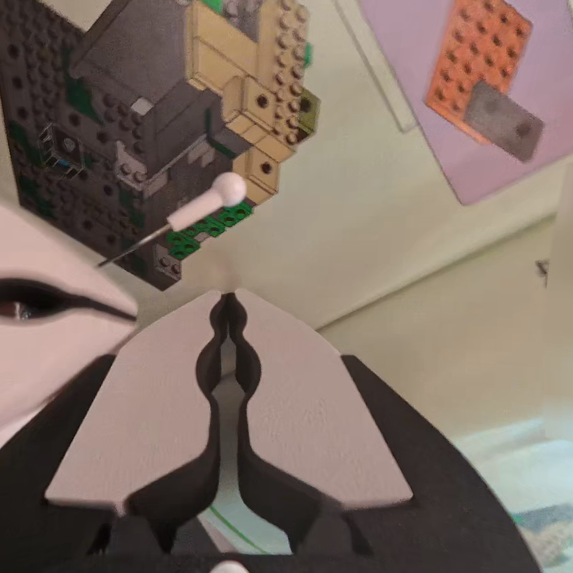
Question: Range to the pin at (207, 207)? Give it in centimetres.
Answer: about 11.2 cm

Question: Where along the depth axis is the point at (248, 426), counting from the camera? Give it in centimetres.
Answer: about 7.4 cm

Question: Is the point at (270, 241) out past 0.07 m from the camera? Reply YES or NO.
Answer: YES

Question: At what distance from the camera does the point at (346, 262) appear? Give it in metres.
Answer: about 0.118 m

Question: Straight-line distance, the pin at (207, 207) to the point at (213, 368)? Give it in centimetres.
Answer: about 4.7 cm

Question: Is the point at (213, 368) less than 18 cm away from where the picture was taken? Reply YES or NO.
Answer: YES

